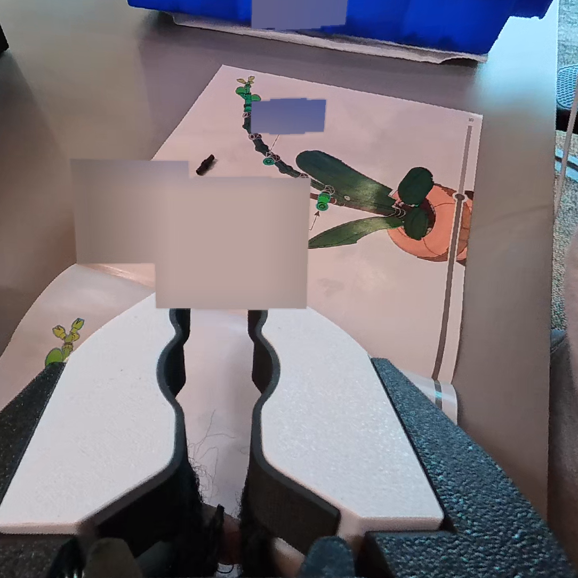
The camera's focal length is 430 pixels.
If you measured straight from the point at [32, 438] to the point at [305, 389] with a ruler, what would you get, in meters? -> About 0.052 meters
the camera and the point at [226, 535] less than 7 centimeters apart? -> Nope
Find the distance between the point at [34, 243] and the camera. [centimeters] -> About 20.2 centimeters
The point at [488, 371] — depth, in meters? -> About 0.191 meters
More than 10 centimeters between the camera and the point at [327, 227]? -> Yep
